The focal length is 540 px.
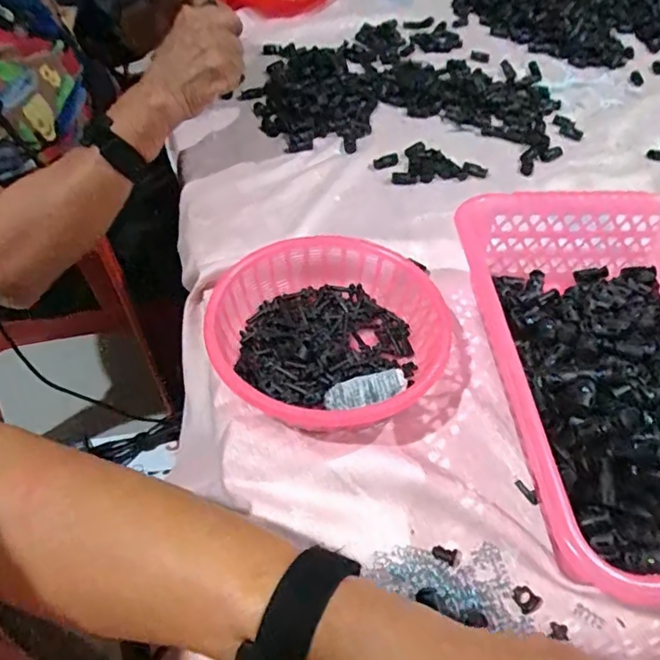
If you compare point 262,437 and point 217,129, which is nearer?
point 262,437

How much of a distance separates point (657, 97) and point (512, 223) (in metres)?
0.451

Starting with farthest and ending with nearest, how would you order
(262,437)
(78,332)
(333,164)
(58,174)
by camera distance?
(78,332), (333,164), (58,174), (262,437)

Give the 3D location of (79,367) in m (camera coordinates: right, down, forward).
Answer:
(-0.343, 0.052, 0.742)

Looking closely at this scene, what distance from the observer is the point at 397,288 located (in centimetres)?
44.5

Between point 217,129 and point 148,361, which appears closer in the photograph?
point 217,129

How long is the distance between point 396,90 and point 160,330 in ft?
1.451

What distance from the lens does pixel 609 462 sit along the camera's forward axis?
11.82 inches

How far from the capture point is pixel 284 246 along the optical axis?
43.7 cm

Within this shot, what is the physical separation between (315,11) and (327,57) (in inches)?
7.03

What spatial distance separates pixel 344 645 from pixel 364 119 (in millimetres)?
574

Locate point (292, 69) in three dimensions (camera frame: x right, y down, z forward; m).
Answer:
(-0.050, -0.341, 0.708)

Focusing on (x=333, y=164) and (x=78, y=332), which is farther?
(x=78, y=332)

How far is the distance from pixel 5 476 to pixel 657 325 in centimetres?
42.3

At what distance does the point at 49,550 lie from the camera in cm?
23.6

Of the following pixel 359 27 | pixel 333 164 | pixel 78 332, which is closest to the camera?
pixel 333 164

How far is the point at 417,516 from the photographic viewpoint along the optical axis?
0.338 metres

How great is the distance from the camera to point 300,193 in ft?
1.834

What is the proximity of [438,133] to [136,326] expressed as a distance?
1.496ft

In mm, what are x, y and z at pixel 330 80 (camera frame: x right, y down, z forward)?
(1, -316, 687)

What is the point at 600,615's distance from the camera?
309mm

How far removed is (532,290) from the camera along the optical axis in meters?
0.460

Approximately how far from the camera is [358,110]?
649mm
